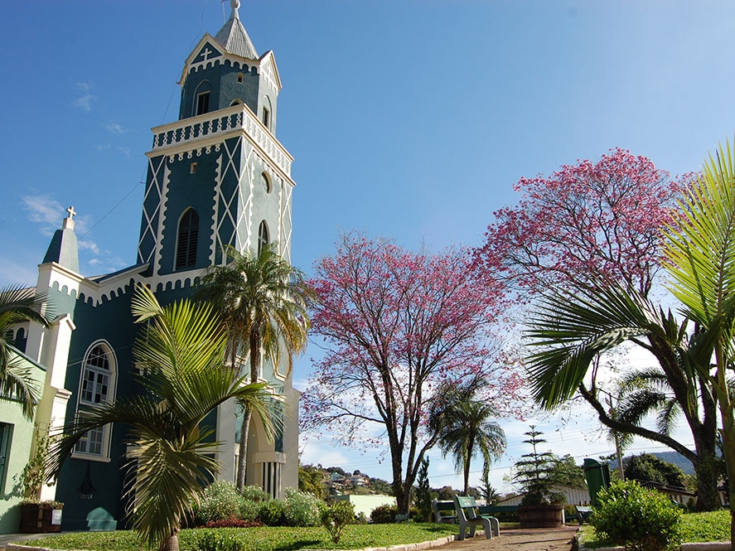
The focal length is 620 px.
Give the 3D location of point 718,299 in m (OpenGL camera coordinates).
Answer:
(3.21, -0.22, -5.67)

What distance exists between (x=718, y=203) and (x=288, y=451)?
65.5 ft

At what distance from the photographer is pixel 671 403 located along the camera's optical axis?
22468 mm

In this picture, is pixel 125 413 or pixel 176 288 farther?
pixel 176 288

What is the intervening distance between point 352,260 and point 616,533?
1561 cm

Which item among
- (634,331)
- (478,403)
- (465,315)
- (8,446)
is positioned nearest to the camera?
(634,331)

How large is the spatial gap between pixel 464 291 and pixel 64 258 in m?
13.2

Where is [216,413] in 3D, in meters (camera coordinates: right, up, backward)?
(-4.78, -4.36, -19.78)

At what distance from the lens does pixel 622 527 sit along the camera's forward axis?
24.3 ft

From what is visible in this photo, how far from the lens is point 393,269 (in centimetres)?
2188

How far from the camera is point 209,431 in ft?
26.5

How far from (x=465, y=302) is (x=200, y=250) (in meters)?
9.78

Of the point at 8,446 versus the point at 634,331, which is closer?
the point at 634,331

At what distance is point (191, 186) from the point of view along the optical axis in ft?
79.6

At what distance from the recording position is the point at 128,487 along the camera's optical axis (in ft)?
63.3

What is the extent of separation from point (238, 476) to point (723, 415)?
49.3 ft

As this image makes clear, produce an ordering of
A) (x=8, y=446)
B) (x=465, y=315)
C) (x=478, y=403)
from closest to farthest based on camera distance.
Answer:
1. (x=8, y=446)
2. (x=465, y=315)
3. (x=478, y=403)

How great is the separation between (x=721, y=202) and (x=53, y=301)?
60.3 feet

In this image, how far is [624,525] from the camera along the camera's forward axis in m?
7.39

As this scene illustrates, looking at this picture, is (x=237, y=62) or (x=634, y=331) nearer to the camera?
(x=634, y=331)

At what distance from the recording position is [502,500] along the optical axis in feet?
110

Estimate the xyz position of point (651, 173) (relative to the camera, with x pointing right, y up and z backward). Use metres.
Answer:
(8.03, 2.88, -17.53)

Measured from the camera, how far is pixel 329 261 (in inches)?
888
